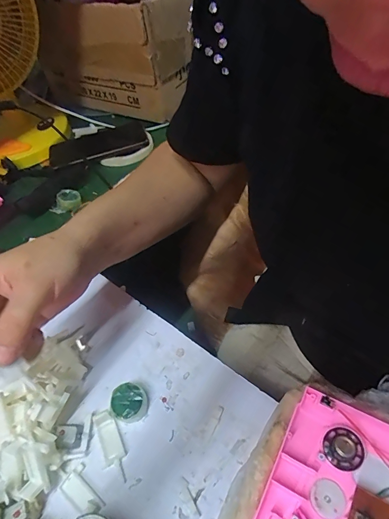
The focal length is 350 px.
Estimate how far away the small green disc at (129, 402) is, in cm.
32.8
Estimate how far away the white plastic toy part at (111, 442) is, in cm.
31.1
